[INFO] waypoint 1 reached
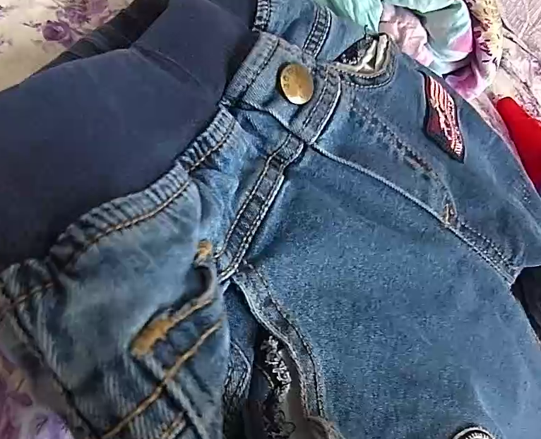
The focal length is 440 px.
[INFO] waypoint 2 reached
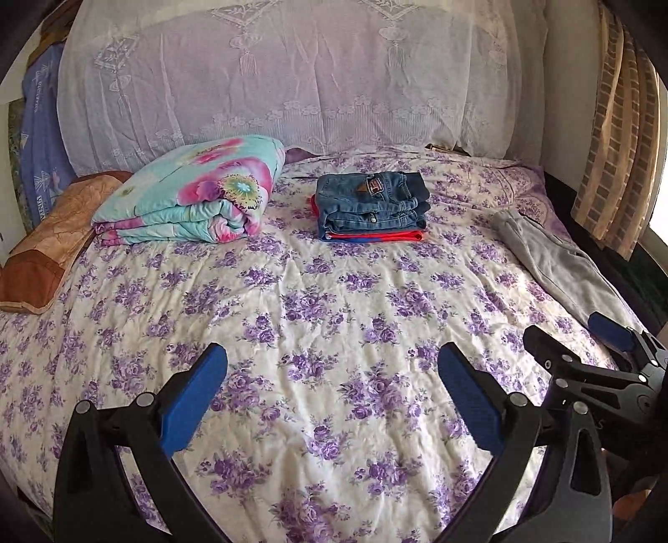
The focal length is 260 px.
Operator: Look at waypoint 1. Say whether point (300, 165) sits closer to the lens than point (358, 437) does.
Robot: No.
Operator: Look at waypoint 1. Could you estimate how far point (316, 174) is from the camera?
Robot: 0.168 meters.
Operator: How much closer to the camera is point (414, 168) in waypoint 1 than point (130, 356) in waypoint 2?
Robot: 0.058 meters.
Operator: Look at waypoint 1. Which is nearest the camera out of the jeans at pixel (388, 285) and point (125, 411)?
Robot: Point (125, 411).
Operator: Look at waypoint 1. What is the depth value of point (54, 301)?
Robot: 0.074 meters.
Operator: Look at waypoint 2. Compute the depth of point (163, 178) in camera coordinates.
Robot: 0.477 meters.
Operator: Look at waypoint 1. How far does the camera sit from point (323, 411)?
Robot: 0.121 meters.
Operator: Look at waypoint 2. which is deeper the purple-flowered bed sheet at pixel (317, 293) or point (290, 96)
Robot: Point (290, 96).
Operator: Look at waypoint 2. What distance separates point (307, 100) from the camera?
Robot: 0.650 meters.
